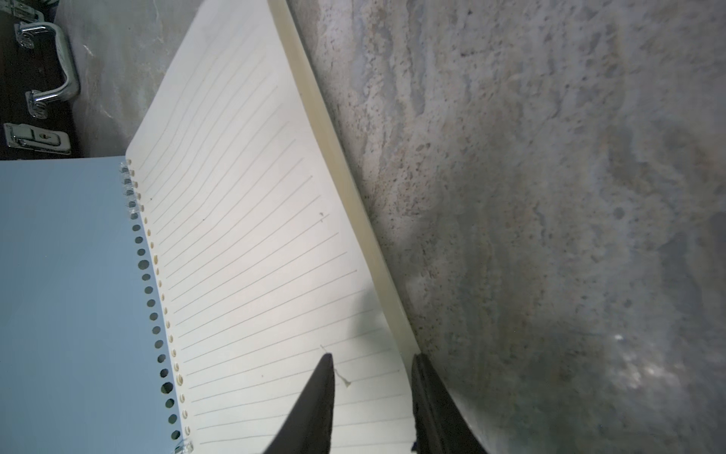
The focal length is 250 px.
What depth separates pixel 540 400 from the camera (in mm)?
83

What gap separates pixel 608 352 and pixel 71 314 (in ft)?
0.952

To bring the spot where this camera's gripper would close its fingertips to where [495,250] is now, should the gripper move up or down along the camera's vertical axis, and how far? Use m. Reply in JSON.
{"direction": "up", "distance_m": 0.042}

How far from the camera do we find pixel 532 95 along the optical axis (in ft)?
0.274

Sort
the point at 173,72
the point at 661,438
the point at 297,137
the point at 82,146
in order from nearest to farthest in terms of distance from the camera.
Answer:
the point at 661,438 → the point at 297,137 → the point at 173,72 → the point at 82,146

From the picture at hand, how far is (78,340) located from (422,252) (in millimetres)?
236

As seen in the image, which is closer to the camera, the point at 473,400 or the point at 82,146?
the point at 473,400

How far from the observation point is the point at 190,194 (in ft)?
0.574

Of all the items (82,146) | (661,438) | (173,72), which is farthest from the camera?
(82,146)

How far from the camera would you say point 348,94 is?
11.6 cm

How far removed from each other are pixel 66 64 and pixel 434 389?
46.1 cm

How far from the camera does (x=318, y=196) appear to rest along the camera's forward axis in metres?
0.120

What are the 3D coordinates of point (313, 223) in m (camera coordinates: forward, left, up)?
(0.120, 0.026, 0.000)

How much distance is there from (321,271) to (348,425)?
0.070 metres

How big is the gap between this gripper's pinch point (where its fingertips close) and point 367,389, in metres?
0.029

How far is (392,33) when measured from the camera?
4.19 inches

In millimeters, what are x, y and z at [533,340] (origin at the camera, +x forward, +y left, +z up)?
(84, -54, -36)

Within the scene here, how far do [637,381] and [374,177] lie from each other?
0.103 meters

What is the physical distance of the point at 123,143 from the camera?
224mm

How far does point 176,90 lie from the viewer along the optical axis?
7.09 inches

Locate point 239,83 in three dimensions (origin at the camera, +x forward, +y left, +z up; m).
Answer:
(0.138, 0.071, 0.072)

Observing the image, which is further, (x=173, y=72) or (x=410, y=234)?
(x=173, y=72)

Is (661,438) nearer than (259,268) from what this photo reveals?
Yes

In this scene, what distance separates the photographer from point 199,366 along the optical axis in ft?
0.590

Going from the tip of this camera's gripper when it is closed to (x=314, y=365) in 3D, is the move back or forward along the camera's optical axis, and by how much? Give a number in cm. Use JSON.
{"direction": "forward", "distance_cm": 3.0}

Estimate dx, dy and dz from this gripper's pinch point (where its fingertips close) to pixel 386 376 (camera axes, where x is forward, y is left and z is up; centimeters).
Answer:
(1.7, -0.7, -1.2)

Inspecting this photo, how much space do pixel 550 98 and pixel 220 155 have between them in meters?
0.161
